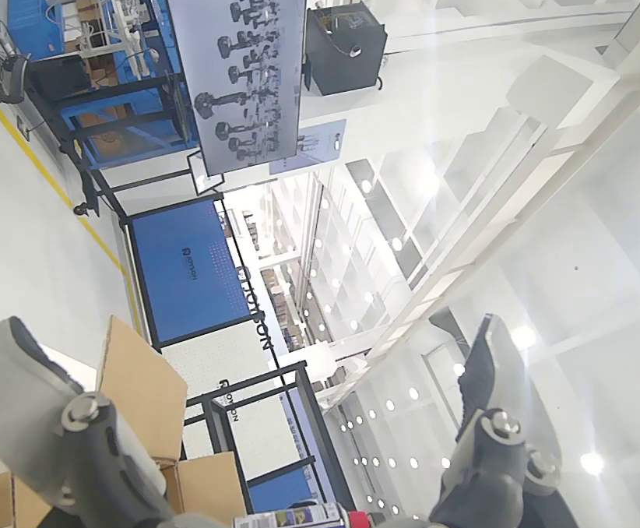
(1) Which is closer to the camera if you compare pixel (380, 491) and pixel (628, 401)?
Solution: pixel (628, 401)
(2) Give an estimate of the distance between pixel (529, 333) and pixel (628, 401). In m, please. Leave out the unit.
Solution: 1.2
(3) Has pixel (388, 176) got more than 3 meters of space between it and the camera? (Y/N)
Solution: Y
